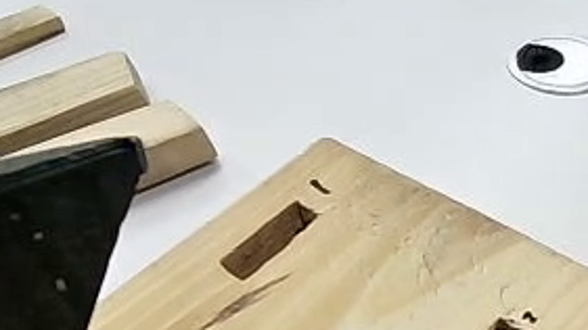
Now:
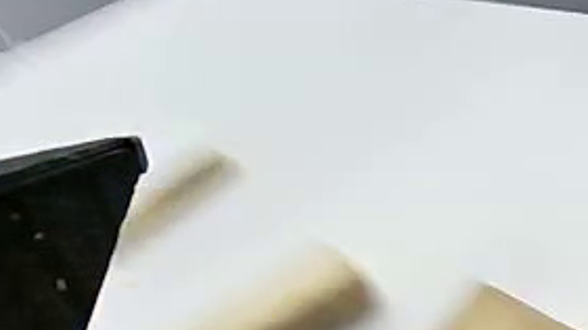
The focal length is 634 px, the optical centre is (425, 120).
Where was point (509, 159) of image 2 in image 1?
[366, 44]
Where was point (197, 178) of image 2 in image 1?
[23, 35]
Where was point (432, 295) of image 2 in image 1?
[272, 155]
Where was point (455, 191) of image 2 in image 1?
[308, 67]
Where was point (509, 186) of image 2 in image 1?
[362, 67]
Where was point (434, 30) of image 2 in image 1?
out of view
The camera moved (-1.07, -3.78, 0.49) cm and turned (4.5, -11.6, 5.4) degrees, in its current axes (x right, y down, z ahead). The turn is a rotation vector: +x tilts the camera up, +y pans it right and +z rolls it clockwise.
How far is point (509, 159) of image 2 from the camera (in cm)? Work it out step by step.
Match in image 1: (366, 44)
Lens distortion: small
Corrected for the turn = (366, 44) rotated by (-4.5, 11.6, -5.4) degrees = (490, 94)
Shift in y = 94 - 159 = -65 px
Pixels from centre = 94 - 120 = -26 px
Depth = (focal length · move down - pixels from centre · move ahead) / shift = (634 · (-3.78) - (-26) · 0.49) / (-65) = (-2396.52 - (-12.74)) / (-65) = -2383.78 / (-65) = 36.7 cm
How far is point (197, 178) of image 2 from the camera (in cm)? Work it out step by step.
Match in image 1: (23, 35)
Lens distortion: small
Corrected for the turn = (23, 35) rotated by (-4.5, 11.6, -5.4) degrees = (183, 120)
Shift in y = 120 - 178 = -58 px
Pixels from centre = 120 - 120 = 0 px
Depth = (focal length · move down - pixels from centre · move ahead) / shift = (634 · (-3.78) - 0 · 0.49) / (-58) = (-2396.52 - 0) / (-58) = -2396.52 / (-58) = 41.3 cm
